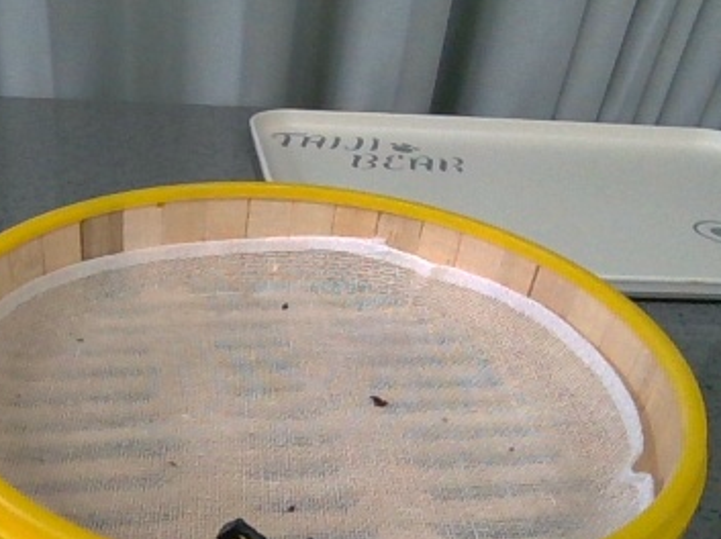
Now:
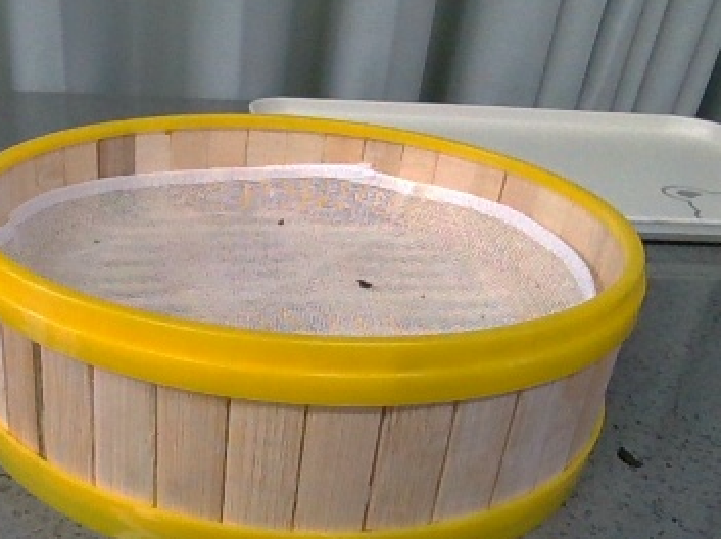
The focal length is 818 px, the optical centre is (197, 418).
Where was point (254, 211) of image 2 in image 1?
[255, 290]
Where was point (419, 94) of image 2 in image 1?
[433, 98]
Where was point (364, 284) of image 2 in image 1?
[378, 402]
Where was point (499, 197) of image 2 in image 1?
[529, 290]
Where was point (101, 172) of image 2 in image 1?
[84, 254]
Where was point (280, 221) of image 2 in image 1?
[284, 304]
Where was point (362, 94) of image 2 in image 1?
[372, 102]
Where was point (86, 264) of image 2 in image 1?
[68, 373]
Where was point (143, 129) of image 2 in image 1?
[133, 203]
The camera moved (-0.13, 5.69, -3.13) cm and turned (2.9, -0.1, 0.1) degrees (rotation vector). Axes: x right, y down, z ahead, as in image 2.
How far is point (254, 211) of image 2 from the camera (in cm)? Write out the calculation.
Match in image 1: (255, 290)
Lens distortion: small
Without the rotation = (255, 290) rotated by (-2.9, 0.1, -0.1) degrees = (256, 332)
Disparity in y = 332 - 211 = 121 px
Pixels from centre = 332 - 418 = -86 px
Depth = (focal length * move down - pixels from centre * move ahead) / disparity = (818 * 5.69 - (-86) * (-3.13)) / 121 = (4654.42 - 269.18) / 121 = 4385.24 / 121 = 36.2 cm
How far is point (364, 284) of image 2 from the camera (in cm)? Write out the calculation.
Match in image 1: (378, 402)
Lens distortion: small
Without the rotation = (378, 402) rotated by (-2.9, 0.1, -0.1) degrees = (380, 443)
Disparity in y = 443 - 284 = 159 px
Pixels from centre = 443 - 418 = 25 px
Depth = (focal length * move down - pixels from centre * move ahead) / disparity = (818 * 5.69 - 25 * (-3.13)) / 159 = (4654.42 - (-78.25)) / 159 = 4732.67 / 159 = 29.8 cm
